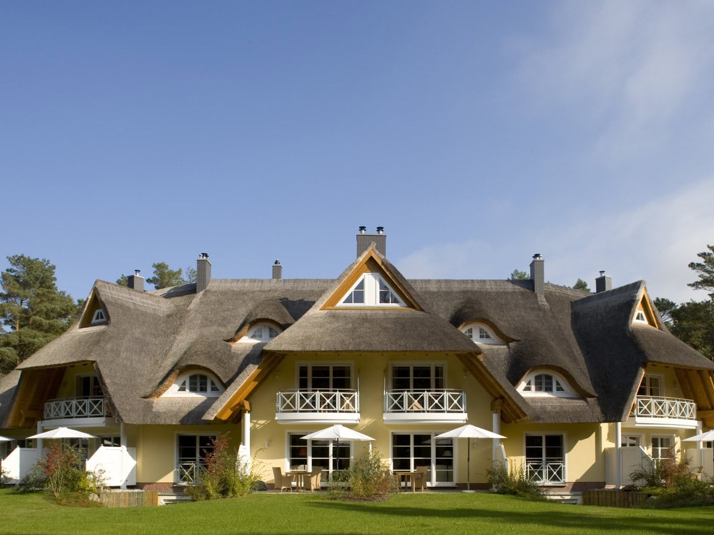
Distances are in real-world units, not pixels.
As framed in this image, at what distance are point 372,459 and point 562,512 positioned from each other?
6074 mm

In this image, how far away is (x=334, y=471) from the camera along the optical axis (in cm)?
2391

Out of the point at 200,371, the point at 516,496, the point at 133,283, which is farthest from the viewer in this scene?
the point at 133,283

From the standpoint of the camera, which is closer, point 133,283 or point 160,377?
point 160,377

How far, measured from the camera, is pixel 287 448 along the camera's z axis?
25.0 metres

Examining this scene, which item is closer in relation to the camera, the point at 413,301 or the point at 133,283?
the point at 413,301

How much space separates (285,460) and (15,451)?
8722mm

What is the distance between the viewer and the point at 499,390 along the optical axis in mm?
23888

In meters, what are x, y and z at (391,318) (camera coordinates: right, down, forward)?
(1.09, 1.58, 25.01)

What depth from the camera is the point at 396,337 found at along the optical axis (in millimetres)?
23919

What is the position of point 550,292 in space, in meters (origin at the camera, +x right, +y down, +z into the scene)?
(7.37, 0.97, 30.56)

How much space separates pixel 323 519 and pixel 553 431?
40.8ft

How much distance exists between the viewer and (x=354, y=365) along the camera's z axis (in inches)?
997

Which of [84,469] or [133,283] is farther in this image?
[133,283]

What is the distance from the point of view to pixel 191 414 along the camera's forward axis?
24779 millimetres

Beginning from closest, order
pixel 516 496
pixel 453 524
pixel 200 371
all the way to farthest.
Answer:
1. pixel 453 524
2. pixel 516 496
3. pixel 200 371

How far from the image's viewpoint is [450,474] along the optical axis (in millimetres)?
25009

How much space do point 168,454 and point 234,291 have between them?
22.2 feet

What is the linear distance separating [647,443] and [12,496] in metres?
19.8

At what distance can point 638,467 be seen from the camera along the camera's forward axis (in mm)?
24628

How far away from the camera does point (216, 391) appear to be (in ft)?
84.3

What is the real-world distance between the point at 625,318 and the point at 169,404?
50.2ft

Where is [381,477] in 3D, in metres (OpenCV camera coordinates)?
(0.62, 5.35, 20.46)
